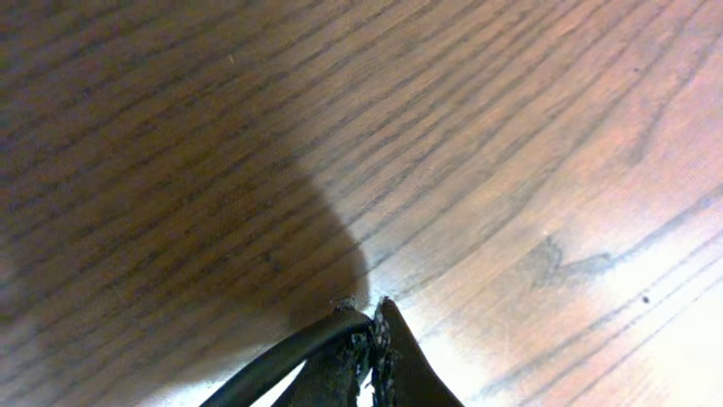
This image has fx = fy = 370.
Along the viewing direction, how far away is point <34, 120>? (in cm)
~6.8 cm.

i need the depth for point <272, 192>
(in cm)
~8.8 cm.

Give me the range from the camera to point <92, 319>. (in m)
~0.079 m.

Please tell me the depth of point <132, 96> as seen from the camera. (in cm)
~7.3 cm.

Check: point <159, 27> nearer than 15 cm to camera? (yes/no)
Yes.

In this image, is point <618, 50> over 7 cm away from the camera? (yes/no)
Yes.

